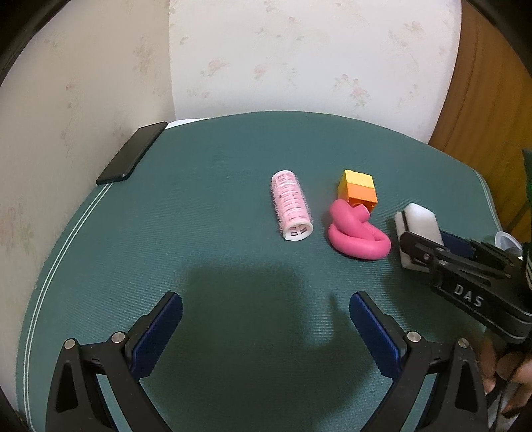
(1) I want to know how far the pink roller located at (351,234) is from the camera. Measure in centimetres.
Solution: About 16.2 centimetres.
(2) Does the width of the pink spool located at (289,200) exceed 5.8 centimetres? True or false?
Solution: false
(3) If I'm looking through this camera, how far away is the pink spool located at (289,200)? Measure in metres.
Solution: Its depth is about 0.178 metres.
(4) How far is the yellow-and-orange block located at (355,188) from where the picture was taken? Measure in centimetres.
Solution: Approximately 18.4 centimetres.
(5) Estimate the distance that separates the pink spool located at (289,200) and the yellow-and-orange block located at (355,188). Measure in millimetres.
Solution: Estimated: 69 millimetres.
